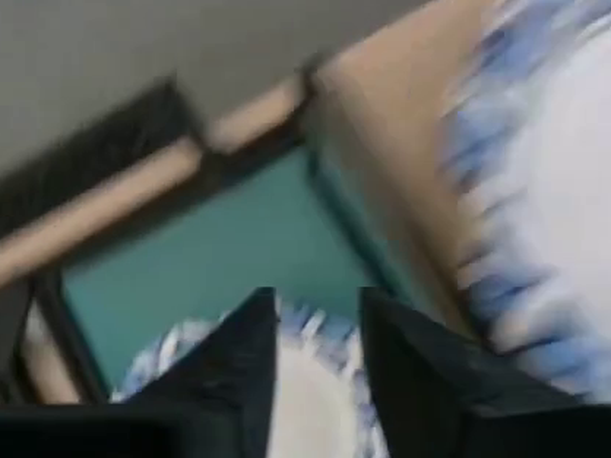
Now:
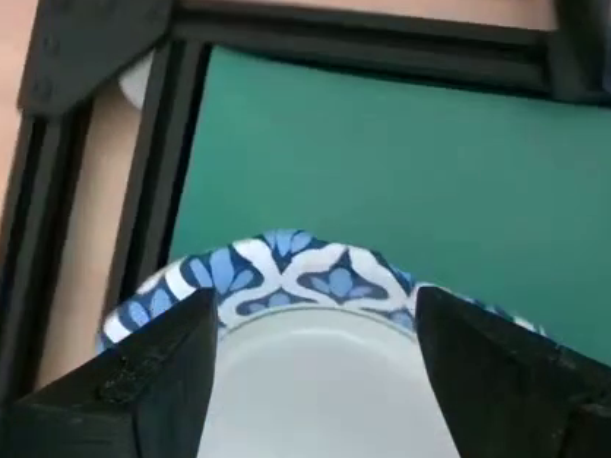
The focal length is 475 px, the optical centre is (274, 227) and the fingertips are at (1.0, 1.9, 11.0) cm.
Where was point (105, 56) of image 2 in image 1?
[10, 327]
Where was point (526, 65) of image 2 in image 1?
[206, 180]
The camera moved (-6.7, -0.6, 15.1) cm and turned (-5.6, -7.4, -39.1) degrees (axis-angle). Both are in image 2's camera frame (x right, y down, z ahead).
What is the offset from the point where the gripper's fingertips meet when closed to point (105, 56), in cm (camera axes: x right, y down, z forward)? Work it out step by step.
In image 1: (10, 327)
Lens distortion: small
Without the rotation = (10, 327) rotated by (5.6, 7.4, 39.1) degrees = (92, 121)
Parallax in y = 121 - 56 = 65 px
Pixels from centre = 121 - 227 = -106 px
Depth = (focal length · move down - pixels from centre · move ahead) / parallax = (475 · (-0.6) - (-106) · 15.1) / 65 = (-285 - (-1600.6)) / 65 = 1315.6 / 65 = 20.2 cm
Right of the camera = (x - centre x) · depth / focal length = (105 - 274) · 20.2 / 475 = -7.2 cm
Down from the camera = (y - centre y) · depth / focal length = (56 - 227) · 20.2 / 475 = -7.3 cm
Offset = (right, down, depth) - fingertips = (-7.2, -7.3, 20.2) - (1.0, 1.9, 11.0) = (-8.2, -9.2, 9.2) cm
Between the fingers? no
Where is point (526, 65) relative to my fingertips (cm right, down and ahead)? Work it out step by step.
In image 1: (206, 180)
Lens distortion: small
Without the rotation = (206, 180) rotated by (5.6, 7.4, 39.1) degrees = (323, 124)
Parallax in x = 323 - 526 = -203 px
Pixels from centre = 323 - 274 = 49 px
Depth = (focal length · move right - pixels from centre · move ahead) / parallax = (475 · (-6.7) - 49 · 15.1) / (-203) = (-3182.5 - 739.9) / (-203) = -3922.4 / (-203) = 19.3 cm
Right of the camera ≈ 10.4 cm
Down from the camera ≈ -6.7 cm
Offset = (right, down, depth) - fingertips = (10.4, -6.7, 19.3) - (1.0, 1.9, 11.0) = (9.4, -8.6, 8.3) cm
Between the fingers? no
